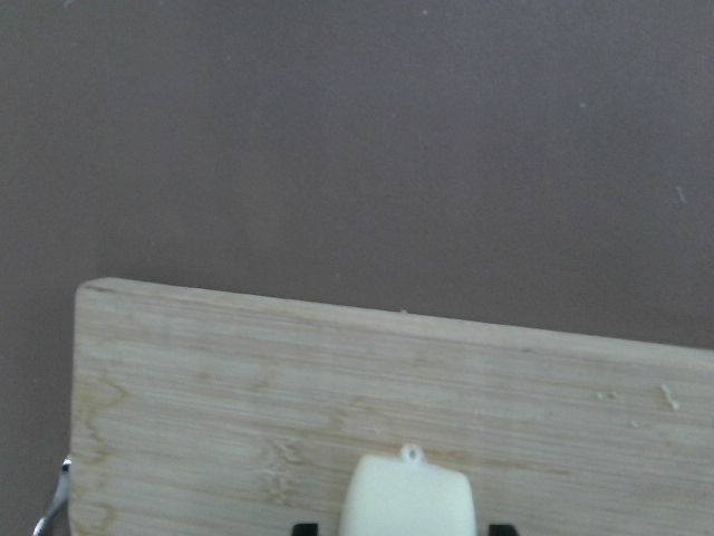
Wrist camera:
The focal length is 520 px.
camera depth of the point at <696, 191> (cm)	16
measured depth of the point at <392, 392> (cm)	15
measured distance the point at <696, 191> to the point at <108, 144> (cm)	19
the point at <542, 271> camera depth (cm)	17
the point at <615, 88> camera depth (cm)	16
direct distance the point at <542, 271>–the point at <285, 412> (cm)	9
